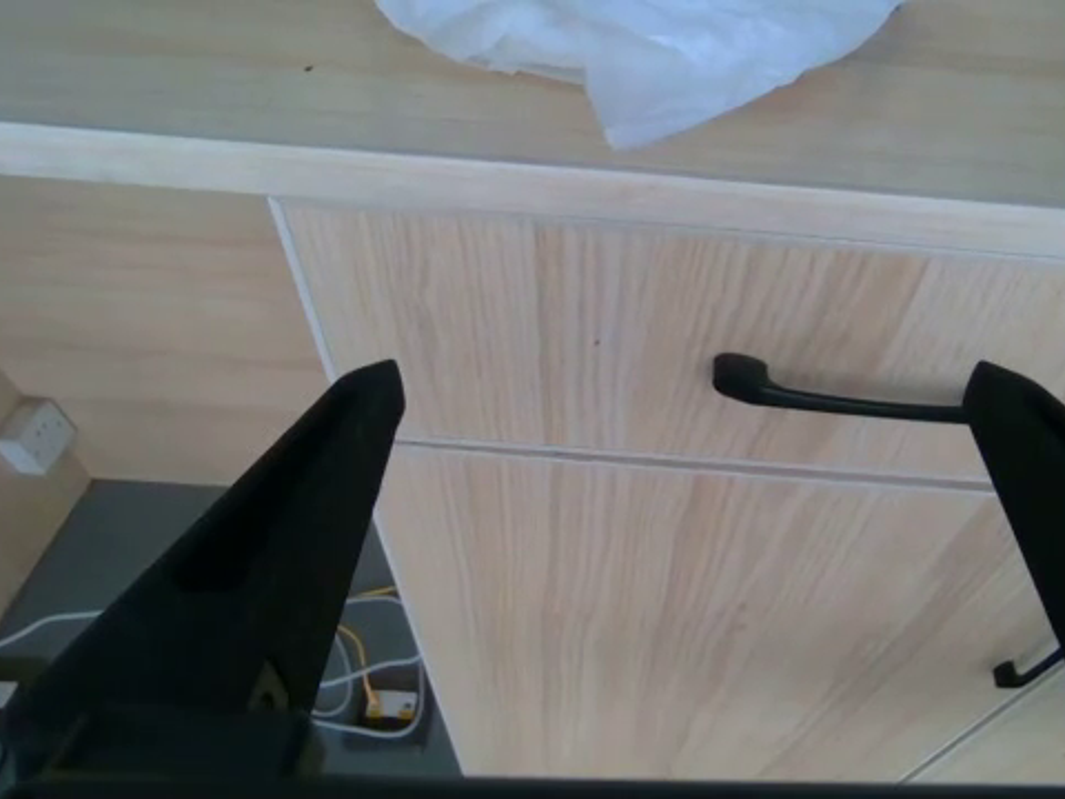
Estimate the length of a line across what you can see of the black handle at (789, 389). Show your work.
Physical size ≈ 9.0 cm
Edge pixels: (712, 371), (919, 421)
Size in the image = √((919 - 712)² + (421 - 371)²) = 213 px
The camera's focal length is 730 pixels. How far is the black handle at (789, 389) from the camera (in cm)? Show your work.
Depth = focal length × physical size / size in the image = 730 × 9.0 / 213 = 30.8 cm
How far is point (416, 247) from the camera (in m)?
0.269
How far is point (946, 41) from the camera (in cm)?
31.0
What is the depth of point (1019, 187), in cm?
25.0
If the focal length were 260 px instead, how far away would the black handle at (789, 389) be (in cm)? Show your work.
Depth = focal length × physical size / size in the image = 260 × 9.0 / 213 = 11.0 cm
